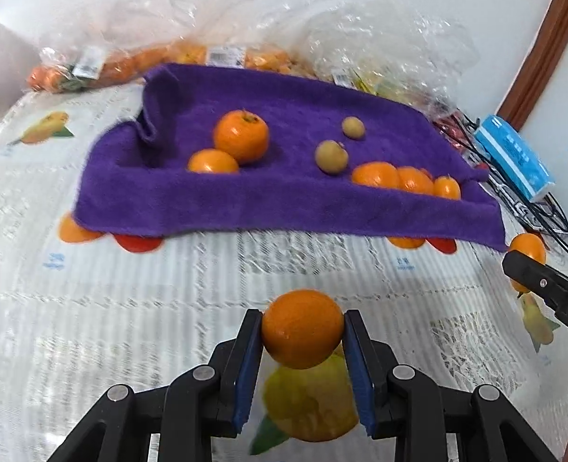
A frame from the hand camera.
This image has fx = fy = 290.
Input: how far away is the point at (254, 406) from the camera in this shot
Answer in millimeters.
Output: 118 mm
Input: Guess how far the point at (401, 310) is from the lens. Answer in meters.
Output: 0.176 m
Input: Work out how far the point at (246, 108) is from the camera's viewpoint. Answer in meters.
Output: 0.299 m
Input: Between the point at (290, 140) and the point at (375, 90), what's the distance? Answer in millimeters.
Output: 174 mm
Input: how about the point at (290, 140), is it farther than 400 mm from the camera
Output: no
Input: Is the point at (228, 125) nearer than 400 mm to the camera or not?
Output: yes
